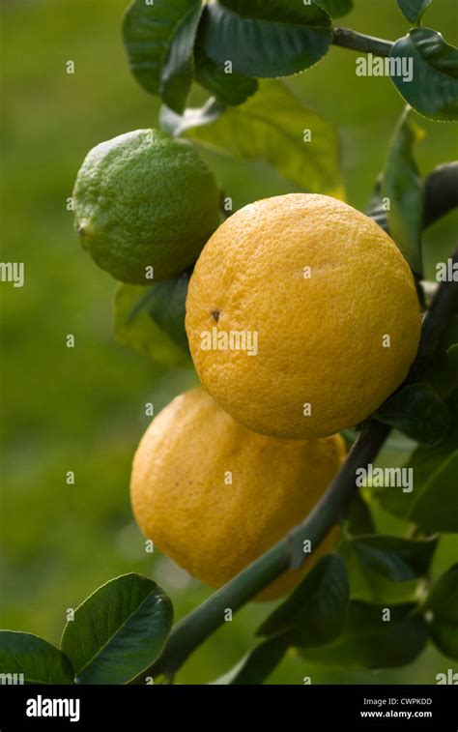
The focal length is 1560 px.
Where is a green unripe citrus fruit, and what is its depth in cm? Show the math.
Pixel: (145, 205)
Endpoints: (141, 282), (149, 130)
Span in the image = sqrt((149 - 141)**2 + (282 - 130)**2) = 152 px
Actual span ~ 6.2 cm
Distance = focal length * actual span / span in the image = 1560 * 6.2 / 152 = 63.6 cm
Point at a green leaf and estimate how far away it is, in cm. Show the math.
Pixel: (405, 193)
Endpoints: (403, 114), (418, 275)
Span in the image = sqrt((418 - 403)**2 + (275 - 114)**2) = 162 px
Actual span ~ 7.0 cm
Distance = focal length * actual span / span in the image = 1560 * 7.0 / 162 = 67.4 cm
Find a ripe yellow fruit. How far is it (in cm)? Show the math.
Pixel: (301, 315)
Endpoints: (296, 195), (307, 437)
Span in the image = sqrt((307 - 296)**2 + (437 - 195)**2) = 242 px
Actual span ~ 9.1 cm
Distance = focal length * actual span / span in the image = 1560 * 9.1 / 242 = 58.7 cm
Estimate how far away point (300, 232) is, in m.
0.584
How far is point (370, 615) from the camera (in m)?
0.702
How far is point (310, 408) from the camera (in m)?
0.587
